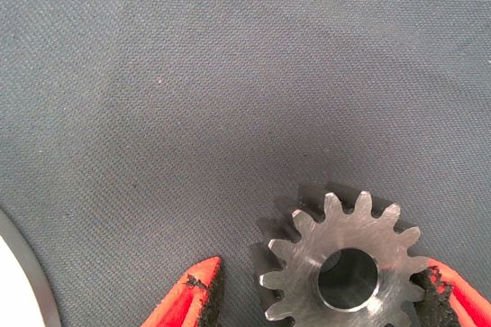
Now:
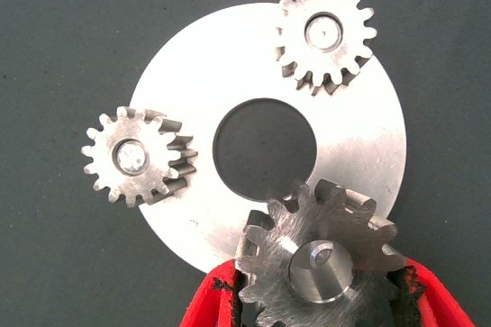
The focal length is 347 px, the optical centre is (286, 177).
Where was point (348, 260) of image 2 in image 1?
moved
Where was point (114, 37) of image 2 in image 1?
out of view
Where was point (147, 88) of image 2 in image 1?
out of view
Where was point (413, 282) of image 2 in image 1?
on the gripper
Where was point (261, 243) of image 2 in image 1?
moved
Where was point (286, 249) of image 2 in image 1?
moved
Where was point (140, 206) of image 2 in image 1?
out of view
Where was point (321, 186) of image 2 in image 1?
on the gripper
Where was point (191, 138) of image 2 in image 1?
out of view
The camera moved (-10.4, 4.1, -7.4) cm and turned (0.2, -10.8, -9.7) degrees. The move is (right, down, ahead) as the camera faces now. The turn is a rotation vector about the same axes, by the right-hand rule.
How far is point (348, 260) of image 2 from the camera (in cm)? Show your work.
Match in image 1: it moved, so can't triangulate
Depth by eye ≈ 8.2 cm
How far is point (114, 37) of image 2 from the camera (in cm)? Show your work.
Match in image 1: out of view, so can't triangulate
Depth by eye ≈ 16.7 cm
